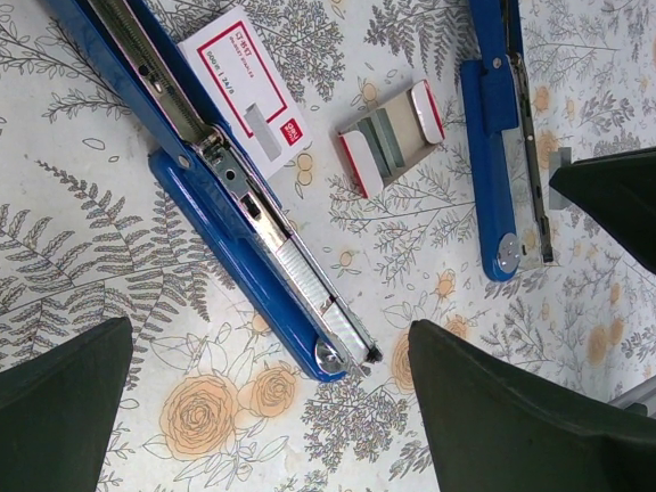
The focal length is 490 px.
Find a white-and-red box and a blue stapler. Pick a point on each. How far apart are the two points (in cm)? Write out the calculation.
White-and-red box: pixel (227, 55), depth ≈ 20.8 cm
Blue stapler: pixel (206, 174), depth ≈ 19.1 cm
Offset across the image ≈ 5.5 cm
Depth offset = 20.8 − 19.1 = 1.7 cm
Straight-line distance = √(offset across the image² + depth offset²) = √(5.5² + 1.7²) = 5.8 cm
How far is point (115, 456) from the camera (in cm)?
20.7
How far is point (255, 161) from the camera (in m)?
0.221
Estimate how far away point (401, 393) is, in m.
0.306
